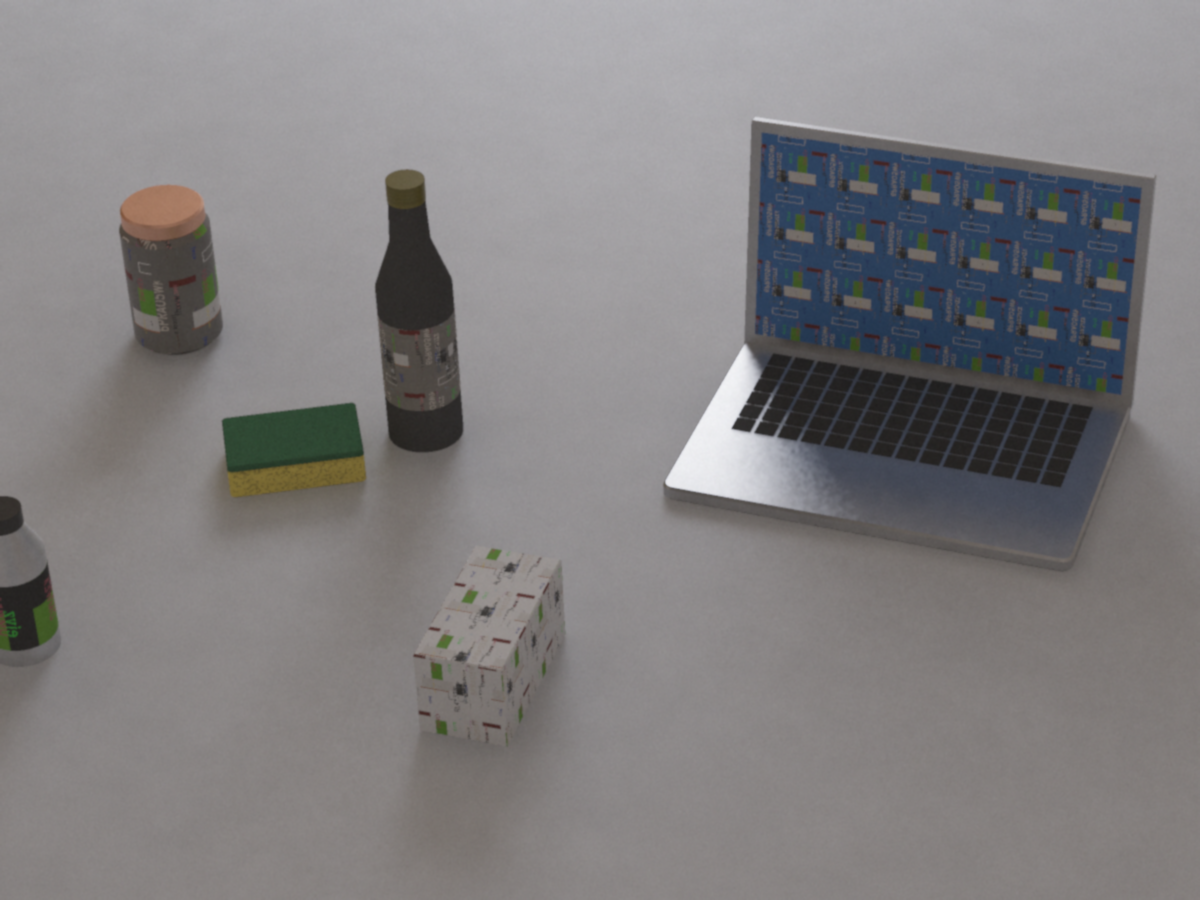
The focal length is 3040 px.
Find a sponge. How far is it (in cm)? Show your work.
Position in the image: (293, 450)
Opposite edges: (226, 458), (361, 441)
Span in pixels = √((361 − 226)² + (458 − 441)²) = 136 px
Actual span ≈ 10.5 cm
Distance = focal length × actual span / span in pixels = 3040 × 10.5 / 136 = 234.7 cm
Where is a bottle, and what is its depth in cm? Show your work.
Position in the image: (417, 326)
Opposite edges: (377, 314), (454, 307)
Span in pixels = √((454 − 377)² + (314 − 307)²) = 77 px
Actual span ≈ 6.0 cm
Distance = focal length × actual span / span in pixels = 3040 × 6.0 / 77 = 236.9 cm
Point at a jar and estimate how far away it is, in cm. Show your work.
Position in the image: (170, 269)
Opposite edges: (158, 185), (182, 353)
Span in pixels = √((182 − 158)² + (353 − 185)²) = 170 px
Actual span ≈ 14.0 cm
Distance = focal length × actual span / span in pixels = 3040 × 14.0 / 170 = 250.4 cm
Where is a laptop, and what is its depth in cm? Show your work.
Position in the image: (928, 344)
Opposite edges: (881, 537), (953, 146)
Span in pixels = √((953 − 881)² + (537 − 146)²) = 398 px
Actual span ≈ 31.4 cm
Distance = focal length × actual span / span in pixels = 3040 × 31.4 / 398 = 239.8 cm
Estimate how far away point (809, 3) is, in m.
2.996
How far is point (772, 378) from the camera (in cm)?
243.9
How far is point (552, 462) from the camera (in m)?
2.378
